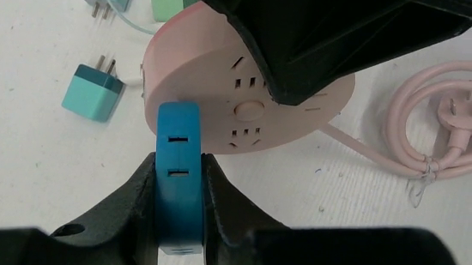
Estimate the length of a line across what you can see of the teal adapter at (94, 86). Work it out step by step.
Actual size ≈ 4.7 cm
Opposite edges: (72, 77), (119, 97)
Apparent size = √((119 - 72)² + (97 - 77)²) = 51 px
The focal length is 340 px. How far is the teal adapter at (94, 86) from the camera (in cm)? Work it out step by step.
Depth = focal length · actual size / apparent size = 340 · 4.7 / 51 = 31.3 cm
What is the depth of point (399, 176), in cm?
26.4
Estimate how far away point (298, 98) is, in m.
0.138
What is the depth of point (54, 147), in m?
0.329
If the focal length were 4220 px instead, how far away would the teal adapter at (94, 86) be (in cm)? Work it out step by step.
Depth = focal length · actual size / apparent size = 4220 · 4.7 / 51 = 388.9 cm
